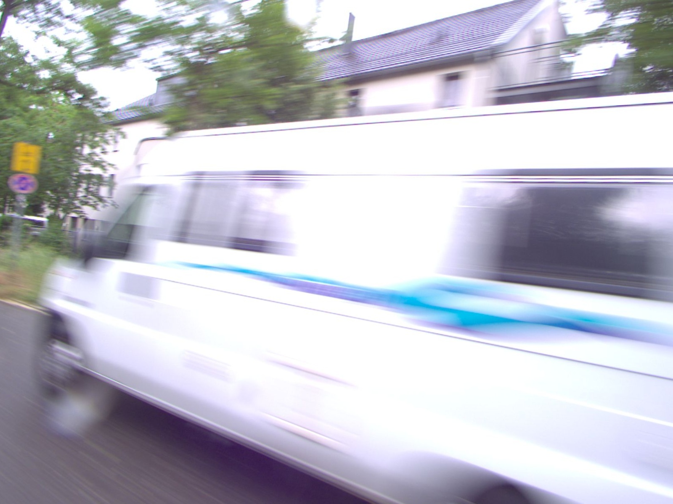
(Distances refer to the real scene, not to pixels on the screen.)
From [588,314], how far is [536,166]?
0.68 m

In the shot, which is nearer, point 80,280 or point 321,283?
point 321,283

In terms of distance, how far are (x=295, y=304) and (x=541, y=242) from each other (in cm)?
227

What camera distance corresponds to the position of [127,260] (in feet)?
12.4

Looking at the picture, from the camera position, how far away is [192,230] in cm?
299

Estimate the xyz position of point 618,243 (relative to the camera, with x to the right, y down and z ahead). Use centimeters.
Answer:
(216, -6, 324)

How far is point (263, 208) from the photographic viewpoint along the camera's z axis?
273cm

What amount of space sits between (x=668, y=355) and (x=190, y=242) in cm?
271

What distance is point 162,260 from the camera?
3.01m

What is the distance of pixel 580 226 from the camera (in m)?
3.36

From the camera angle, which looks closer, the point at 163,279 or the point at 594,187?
the point at 594,187

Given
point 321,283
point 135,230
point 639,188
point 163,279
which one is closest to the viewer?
point 639,188

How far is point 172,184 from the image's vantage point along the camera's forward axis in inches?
125

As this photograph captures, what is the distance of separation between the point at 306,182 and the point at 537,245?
7.03 feet

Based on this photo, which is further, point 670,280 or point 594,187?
point 670,280

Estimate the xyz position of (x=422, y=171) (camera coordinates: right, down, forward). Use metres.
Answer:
(0.45, -0.41, 2.24)

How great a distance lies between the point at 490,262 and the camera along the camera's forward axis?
3690 millimetres

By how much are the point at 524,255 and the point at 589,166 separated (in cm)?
178

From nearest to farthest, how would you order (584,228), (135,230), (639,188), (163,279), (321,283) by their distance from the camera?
1. (639,188)
2. (321,283)
3. (163,279)
4. (135,230)
5. (584,228)

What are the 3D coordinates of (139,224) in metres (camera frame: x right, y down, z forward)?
(-1.58, -0.21, 3.29)

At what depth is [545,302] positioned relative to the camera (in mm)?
1819

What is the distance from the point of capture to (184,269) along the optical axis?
9.37 ft

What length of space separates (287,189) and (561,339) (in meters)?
1.70
